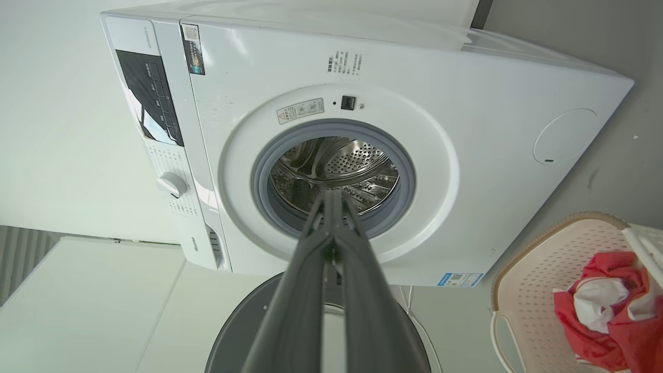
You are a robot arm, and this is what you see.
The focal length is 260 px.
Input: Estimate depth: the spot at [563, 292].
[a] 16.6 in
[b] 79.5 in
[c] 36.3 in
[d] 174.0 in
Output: a
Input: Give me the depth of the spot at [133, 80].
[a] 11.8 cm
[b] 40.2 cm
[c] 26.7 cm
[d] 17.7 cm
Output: b
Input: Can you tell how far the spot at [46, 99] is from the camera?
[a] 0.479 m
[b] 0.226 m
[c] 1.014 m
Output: c
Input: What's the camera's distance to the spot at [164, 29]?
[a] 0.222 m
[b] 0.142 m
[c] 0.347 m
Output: c
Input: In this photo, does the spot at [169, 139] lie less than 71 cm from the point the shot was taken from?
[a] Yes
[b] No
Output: a
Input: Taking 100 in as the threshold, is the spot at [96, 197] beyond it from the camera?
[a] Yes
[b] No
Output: b
